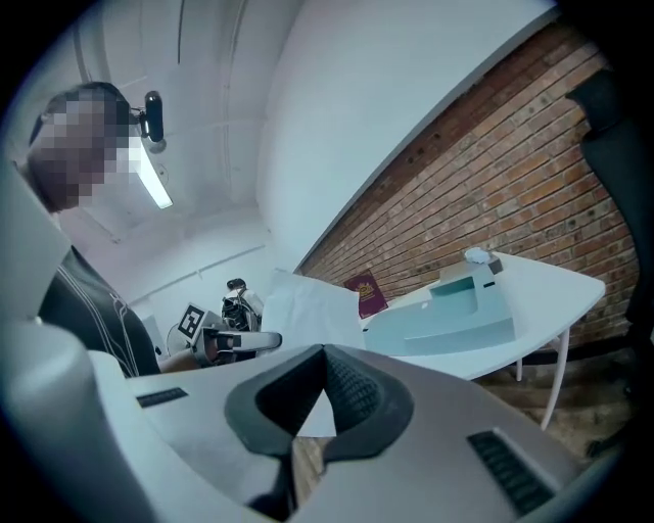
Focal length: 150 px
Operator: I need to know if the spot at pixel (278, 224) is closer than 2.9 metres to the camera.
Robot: Yep.
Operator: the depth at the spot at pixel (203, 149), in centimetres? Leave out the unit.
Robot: 134.9
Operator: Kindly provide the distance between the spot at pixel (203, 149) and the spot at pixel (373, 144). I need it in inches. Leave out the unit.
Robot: 80.3
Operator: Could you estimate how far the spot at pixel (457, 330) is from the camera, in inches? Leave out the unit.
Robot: 9.4
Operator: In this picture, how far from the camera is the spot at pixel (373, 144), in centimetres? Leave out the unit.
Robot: 69.3
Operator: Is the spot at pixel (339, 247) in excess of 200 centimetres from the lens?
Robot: Nope.
